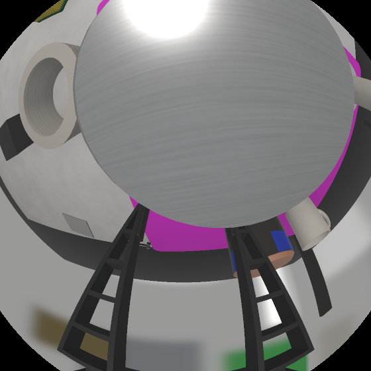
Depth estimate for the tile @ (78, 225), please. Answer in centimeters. Roughly 25.0cm
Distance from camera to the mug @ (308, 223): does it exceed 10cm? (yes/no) Yes
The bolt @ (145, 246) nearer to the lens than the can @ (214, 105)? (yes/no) No
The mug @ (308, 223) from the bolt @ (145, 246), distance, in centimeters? Roughly 31.8cm
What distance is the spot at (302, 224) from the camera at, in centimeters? Roughly 17.5cm
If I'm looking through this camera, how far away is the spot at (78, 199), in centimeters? Roughly 19.9cm
